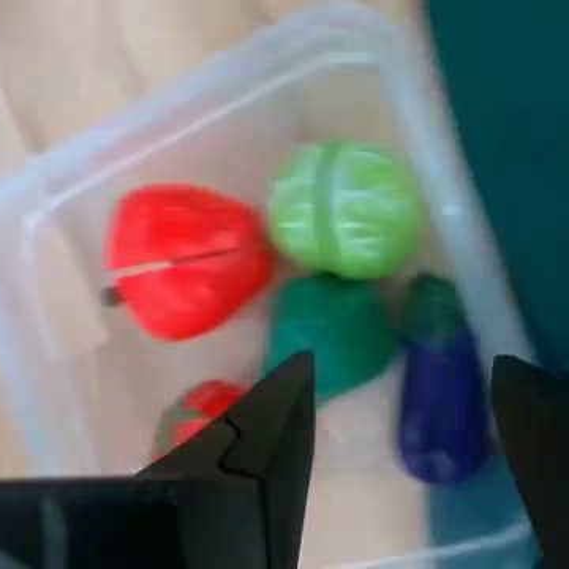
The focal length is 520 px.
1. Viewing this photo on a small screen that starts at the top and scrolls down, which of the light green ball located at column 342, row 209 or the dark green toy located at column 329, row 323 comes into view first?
the light green ball
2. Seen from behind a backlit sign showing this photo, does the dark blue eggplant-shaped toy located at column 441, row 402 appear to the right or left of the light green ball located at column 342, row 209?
left
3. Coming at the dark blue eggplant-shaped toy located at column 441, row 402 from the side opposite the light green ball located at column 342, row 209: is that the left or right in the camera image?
right
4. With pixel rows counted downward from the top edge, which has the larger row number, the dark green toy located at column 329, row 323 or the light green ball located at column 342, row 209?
the dark green toy
